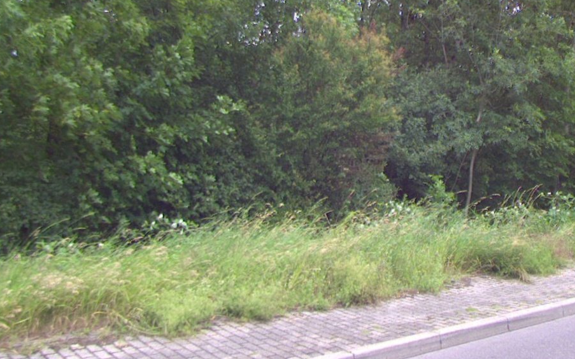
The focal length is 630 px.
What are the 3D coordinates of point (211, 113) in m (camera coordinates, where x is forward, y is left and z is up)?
(11.47, 1.34, 1.14)

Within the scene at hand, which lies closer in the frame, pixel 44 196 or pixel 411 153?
pixel 44 196

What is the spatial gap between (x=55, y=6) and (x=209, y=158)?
3.59 meters

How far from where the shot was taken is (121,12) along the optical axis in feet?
30.7

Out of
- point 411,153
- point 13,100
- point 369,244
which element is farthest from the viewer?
point 411,153

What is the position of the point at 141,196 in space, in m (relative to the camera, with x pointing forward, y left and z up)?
(11.74, 2.65, -0.29)

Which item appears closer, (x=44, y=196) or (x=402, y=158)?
(x=44, y=196)

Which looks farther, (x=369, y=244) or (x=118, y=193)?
(x=118, y=193)

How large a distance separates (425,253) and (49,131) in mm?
6406

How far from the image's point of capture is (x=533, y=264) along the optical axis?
8405 mm

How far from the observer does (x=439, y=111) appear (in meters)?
17.3

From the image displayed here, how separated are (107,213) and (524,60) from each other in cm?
1078

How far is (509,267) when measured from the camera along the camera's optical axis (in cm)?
814

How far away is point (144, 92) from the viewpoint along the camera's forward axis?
1114cm

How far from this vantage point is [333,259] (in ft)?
22.8

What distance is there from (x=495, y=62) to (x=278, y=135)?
7.27 metres

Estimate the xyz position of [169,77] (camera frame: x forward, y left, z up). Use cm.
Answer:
(1118, 205, 172)

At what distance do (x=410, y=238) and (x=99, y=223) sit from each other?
5.74 meters

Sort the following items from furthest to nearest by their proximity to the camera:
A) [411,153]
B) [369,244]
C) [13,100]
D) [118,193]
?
1. [411,153]
2. [118,193]
3. [13,100]
4. [369,244]

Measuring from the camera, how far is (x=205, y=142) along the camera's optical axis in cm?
1196

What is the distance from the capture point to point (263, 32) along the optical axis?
1254 centimetres

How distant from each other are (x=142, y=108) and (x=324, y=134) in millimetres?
3357

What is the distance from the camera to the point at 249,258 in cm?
636
